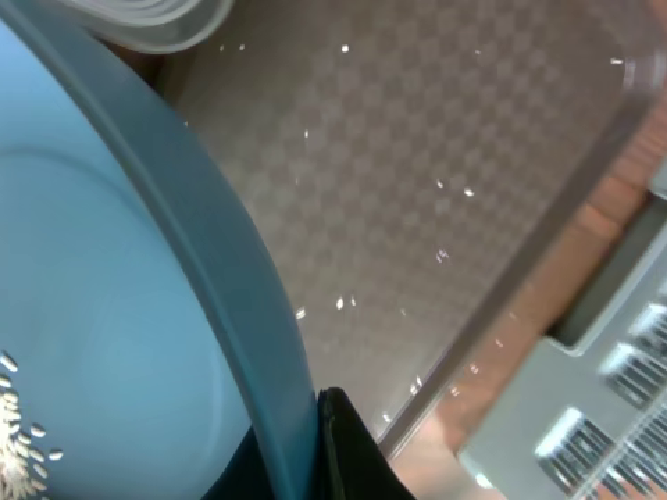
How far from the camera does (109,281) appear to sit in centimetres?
10.9

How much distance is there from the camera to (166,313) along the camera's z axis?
0.108 meters

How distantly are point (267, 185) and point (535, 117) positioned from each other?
185 millimetres

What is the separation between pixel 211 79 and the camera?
213mm

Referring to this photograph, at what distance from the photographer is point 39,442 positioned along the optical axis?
0.126 metres

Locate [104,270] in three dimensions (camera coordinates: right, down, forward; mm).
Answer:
(-57, 5, 108)

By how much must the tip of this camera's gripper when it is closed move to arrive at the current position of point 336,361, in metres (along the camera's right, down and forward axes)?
(0.010, 0.050, 0.243)

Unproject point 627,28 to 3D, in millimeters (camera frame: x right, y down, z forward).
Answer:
(186, -141, 299)

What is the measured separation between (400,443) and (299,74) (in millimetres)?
343

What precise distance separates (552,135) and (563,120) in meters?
0.012

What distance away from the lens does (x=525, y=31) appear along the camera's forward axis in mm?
272

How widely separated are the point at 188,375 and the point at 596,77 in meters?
0.322

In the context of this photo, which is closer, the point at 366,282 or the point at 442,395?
the point at 366,282

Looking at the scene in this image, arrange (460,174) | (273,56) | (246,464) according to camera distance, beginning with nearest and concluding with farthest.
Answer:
(246,464) < (273,56) < (460,174)

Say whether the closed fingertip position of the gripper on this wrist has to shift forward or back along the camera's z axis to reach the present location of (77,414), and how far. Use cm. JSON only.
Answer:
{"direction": "forward", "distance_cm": 2.8}

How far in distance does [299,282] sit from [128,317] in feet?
0.596

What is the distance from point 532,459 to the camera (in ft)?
1.378

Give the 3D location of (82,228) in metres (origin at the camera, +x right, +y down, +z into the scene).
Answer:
(-0.062, -0.005, 0.106)

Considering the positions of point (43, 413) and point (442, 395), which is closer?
point (43, 413)

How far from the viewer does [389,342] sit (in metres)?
0.351

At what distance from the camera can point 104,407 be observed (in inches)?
4.73

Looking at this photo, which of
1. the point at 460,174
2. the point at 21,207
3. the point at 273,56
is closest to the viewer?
the point at 21,207

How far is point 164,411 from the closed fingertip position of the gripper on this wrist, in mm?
43

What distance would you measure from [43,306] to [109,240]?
0.030 meters

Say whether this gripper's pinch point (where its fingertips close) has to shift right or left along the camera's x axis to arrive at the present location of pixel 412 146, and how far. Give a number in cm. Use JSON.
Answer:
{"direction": "right", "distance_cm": 5.5}

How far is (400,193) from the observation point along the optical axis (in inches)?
11.43

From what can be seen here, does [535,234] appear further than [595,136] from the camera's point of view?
Yes
